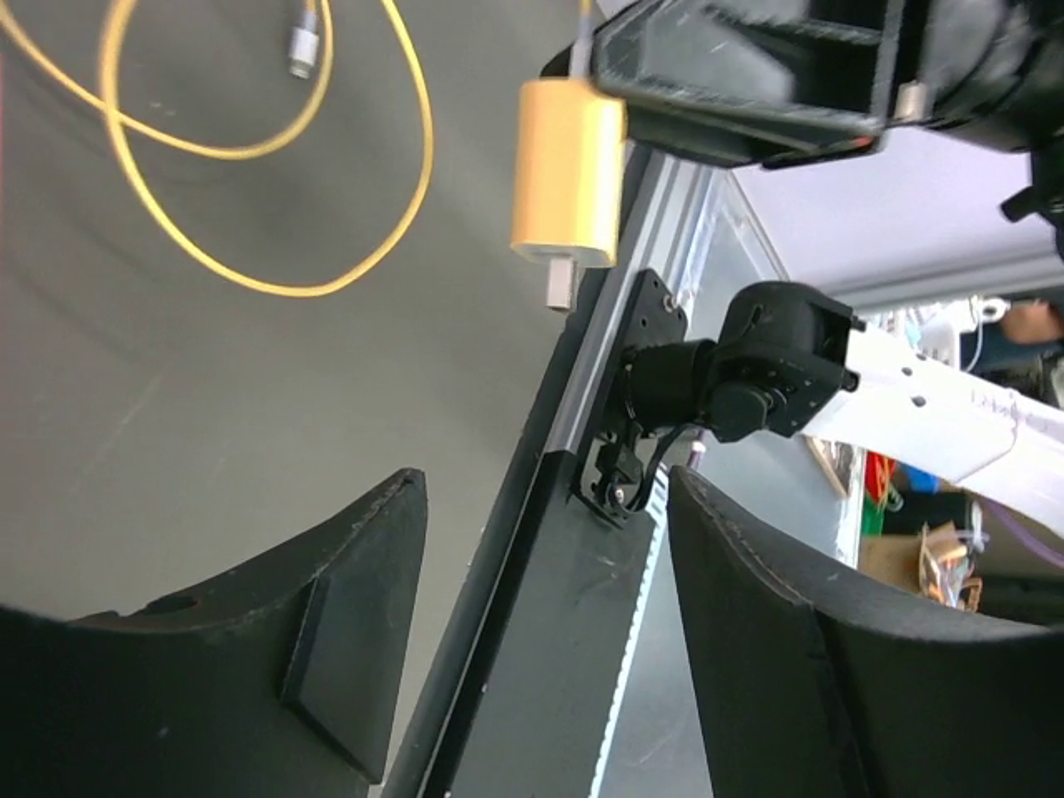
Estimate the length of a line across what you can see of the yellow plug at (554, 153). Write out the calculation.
Actual span ≈ 2.8 cm
Opposite edges: (517, 151), (623, 158)
Span in pixels = √((623 - 517)² + (158 - 151)²) = 106 px
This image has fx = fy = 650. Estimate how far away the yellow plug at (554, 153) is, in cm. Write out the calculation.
Distance from the camera = focal length × actual span / span in pixels = 650 × 2.8 / 106 = 17.2 cm
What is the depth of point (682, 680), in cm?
50.2
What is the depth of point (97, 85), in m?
0.236
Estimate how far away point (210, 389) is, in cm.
25.7
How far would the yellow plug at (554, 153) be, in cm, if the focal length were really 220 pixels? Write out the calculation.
Distance from the camera = focal length × actual span / span in pixels = 220 × 2.8 / 106 = 5.8 cm
